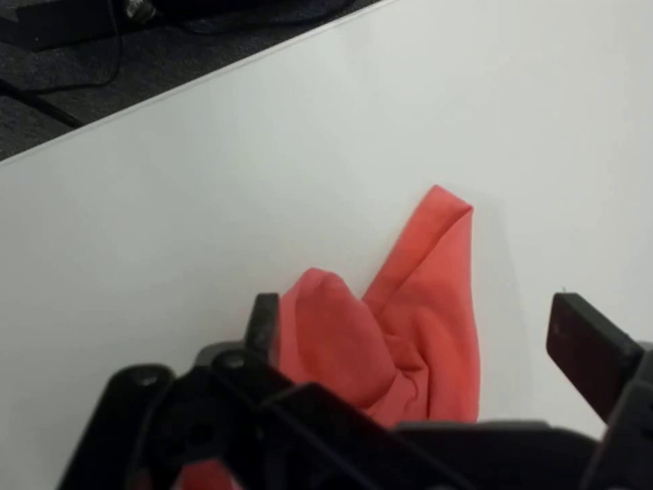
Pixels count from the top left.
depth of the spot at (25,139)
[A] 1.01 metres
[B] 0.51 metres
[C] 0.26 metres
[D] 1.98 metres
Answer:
A
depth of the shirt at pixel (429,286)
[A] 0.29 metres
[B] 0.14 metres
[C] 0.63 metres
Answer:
A
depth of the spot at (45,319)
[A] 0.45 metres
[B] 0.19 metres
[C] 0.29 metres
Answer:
C
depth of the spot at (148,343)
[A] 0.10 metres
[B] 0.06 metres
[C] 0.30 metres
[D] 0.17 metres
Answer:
C
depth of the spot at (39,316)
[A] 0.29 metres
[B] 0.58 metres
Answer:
A
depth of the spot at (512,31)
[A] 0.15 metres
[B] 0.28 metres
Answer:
B
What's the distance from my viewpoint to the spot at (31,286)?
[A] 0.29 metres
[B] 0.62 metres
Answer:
A
